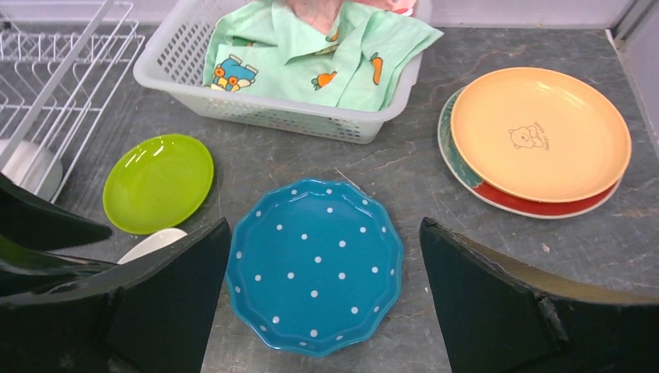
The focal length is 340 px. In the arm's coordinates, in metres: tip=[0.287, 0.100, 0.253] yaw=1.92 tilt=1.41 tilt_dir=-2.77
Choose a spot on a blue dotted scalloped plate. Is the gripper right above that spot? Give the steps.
Blue dotted scalloped plate: at (314, 267)
Going straight down, the gripper lands at: (350, 313)
Gap right in the picture ≈ -0.039 m
Gap up in the picture ≈ 0.049 m
Picture right, in the arm's axes = (cos(yaw), sin(yaw)) = (cos(1.92), sin(1.92)) = (-0.342, 0.940)
Picture up, in the arm's axes = (-sin(yaw), cos(yaw)) = (-0.940, -0.342)
Move = gap right × picture right + gap up × picture up = -0.039 × (-0.342, 0.940) + 0.049 × (-0.940, -0.342) = (-0.033, -0.053) m
New position = tip + move = (0.287, 0.100) + (-0.033, -0.053) = (0.254, 0.047) m
Length of the move = √((-0.033)² + (-0.053)²) = 0.062 m
Lined up (within 0.02 m)? 0.062 ≥ 0.02, so no
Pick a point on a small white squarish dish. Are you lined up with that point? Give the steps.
Small white squarish dish: at (26, 176)
Going straight down, the gripper lands at: (350, 313)
Gap right in the picture ≈ -0.387 m
Gap up in the picture ≈ 0.153 m
Picture right, in the arm's axes = (cos(yaw), sin(yaw)) = (cos(1.92), sin(1.92)) = (-0.342, 0.940)
Picture up, in the arm's axes = (-sin(yaw), cos(yaw)) = (-0.940, -0.342)
Move = gap right × picture right + gap up × picture up = -0.387 × (-0.342, 0.940) + 0.153 × (-0.940, -0.342) = (-0.011, -0.416) m
New position = tip + move = (0.287, 0.100) + (-0.011, -0.416) = (0.276, -0.316) m
Length of the move = √((-0.011)² + (-0.416)²) = 0.416 m
Lined up (within 0.02 m)? 0.416 ≥ 0.02, so no
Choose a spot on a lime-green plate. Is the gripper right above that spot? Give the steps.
Lime-green plate: at (158, 183)
Going straight down, the gripper lands at: (350, 313)
Gap right in the picture ≈ -0.256 m
Gap up in the picture ≈ 0.172 m
Picture right, in the arm's axes = (cos(yaw), sin(yaw)) = (cos(1.92), sin(1.92)) = (-0.342, 0.940)
Picture up, in the arm's axes = (-sin(yaw), cos(yaw)) = (-0.940, -0.342)
Move = gap right × picture right + gap up × picture up = -0.256 × (-0.342, 0.940) + 0.172 × (-0.940, -0.342) = (-0.074, -0.299) m
New position = tip + move = (0.287, 0.100) + (-0.074, -0.299) = (0.213, -0.199) m
Length of the move = √((-0.074)² + (-0.299)²) = 0.308 m
Lined up (within 0.02 m)? 0.308 ≥ 0.02, so no
